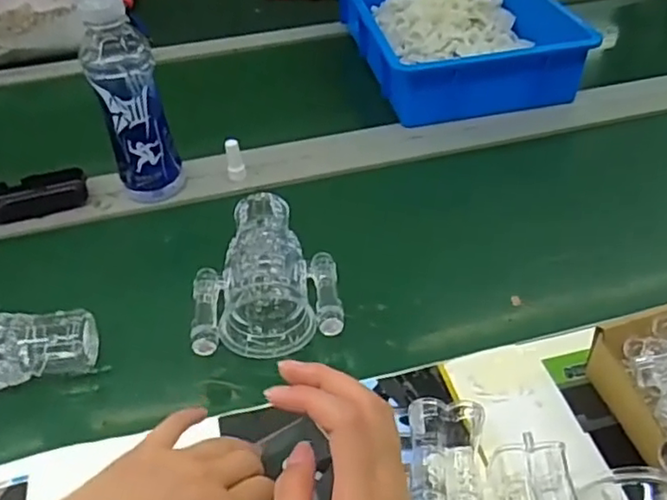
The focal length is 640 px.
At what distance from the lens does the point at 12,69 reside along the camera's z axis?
39.07 inches

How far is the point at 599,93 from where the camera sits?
2.822 feet

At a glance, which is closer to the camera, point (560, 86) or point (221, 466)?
point (221, 466)

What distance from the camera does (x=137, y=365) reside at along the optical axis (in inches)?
31.95

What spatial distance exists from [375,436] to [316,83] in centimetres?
78.8

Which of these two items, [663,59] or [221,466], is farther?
[663,59]

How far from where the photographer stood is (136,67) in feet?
2.118

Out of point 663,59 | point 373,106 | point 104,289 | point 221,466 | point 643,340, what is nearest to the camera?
point 221,466

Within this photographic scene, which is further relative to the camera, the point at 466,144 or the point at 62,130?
the point at 62,130

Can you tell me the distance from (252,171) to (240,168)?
0.016m

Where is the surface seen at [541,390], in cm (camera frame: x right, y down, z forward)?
(16.8, 11.3, 50.7)

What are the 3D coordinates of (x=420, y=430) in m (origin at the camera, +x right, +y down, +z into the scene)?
(0.061, 0.128, 0.449)

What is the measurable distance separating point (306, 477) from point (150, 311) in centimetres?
54.5

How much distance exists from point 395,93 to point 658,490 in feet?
1.819

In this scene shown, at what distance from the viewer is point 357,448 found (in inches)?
11.33

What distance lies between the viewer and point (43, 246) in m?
0.762

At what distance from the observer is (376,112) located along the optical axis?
101.3 cm

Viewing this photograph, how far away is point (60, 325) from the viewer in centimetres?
53.1

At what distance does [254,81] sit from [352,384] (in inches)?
29.43

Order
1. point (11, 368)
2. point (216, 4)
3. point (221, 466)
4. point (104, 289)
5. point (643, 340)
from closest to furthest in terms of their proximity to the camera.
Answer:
point (221, 466) < point (643, 340) < point (11, 368) < point (104, 289) < point (216, 4)

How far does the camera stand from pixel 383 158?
78.7 centimetres

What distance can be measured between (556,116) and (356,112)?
318 millimetres

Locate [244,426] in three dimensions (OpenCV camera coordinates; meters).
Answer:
(-0.070, 0.140, 0.507)
